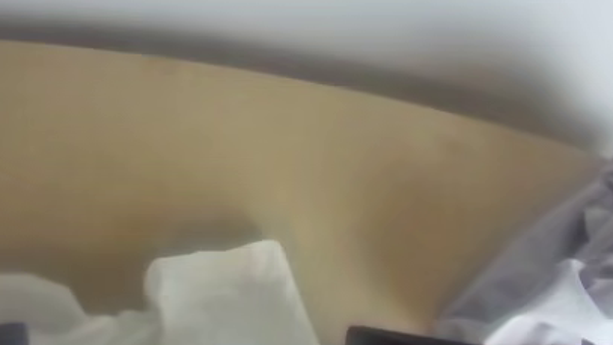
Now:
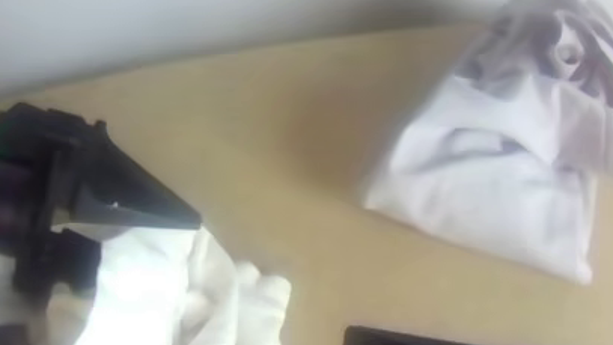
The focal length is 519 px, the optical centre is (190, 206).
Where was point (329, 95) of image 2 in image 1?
[429, 188]
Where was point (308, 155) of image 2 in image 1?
[393, 257]
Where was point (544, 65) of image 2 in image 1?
out of view
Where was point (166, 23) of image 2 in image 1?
[264, 13]
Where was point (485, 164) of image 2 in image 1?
out of view
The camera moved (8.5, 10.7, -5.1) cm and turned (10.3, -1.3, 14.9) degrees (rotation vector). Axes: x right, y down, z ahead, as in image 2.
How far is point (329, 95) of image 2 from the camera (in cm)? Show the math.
Match in image 1: (429, 188)
Lens distortion: too large to triangulate
Depth ~ 46.2 cm
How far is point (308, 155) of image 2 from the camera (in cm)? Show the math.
Match in image 1: (393, 257)
Lens distortion: too large to triangulate
Depth ~ 42.7 cm
